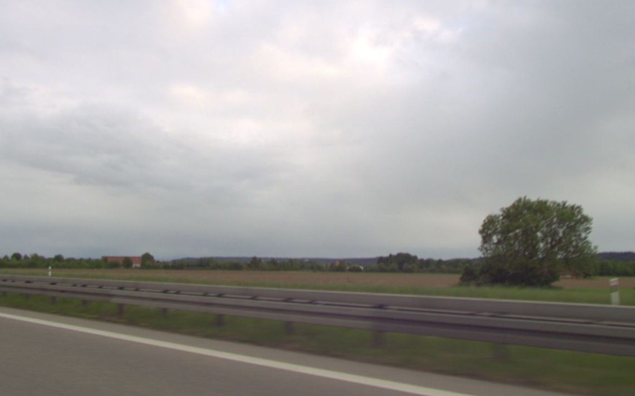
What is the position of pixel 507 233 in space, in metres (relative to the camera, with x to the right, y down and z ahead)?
(26.30, 4.71, 75.55)

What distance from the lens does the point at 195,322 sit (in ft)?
37.5

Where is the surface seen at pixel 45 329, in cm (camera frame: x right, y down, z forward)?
(-567, 268, 1159)

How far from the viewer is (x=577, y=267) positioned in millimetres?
72506

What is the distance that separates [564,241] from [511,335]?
72424 mm

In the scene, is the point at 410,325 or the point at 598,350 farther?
the point at 410,325

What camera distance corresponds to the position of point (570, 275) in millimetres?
77199

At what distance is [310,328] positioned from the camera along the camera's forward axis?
10566mm

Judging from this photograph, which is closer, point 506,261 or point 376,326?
point 376,326

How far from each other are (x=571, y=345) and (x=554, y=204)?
79.3 meters

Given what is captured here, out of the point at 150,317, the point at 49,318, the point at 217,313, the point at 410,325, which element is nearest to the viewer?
the point at 410,325

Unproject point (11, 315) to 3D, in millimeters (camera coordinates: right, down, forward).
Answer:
(-8032, 3017, 14662)

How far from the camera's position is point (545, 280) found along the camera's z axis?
7328 cm

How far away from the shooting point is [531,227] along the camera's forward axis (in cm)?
6986

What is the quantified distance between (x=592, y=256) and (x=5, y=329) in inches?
2878

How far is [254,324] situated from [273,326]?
0.43 m

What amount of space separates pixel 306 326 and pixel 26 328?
234 inches

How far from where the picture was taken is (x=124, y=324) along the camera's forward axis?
11999mm

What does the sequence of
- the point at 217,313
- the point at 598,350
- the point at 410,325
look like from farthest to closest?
1. the point at 217,313
2. the point at 410,325
3. the point at 598,350

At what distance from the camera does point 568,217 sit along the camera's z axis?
7209 cm

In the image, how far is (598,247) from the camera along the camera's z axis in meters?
72.1

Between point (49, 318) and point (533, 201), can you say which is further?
point (533, 201)

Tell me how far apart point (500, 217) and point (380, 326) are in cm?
7320
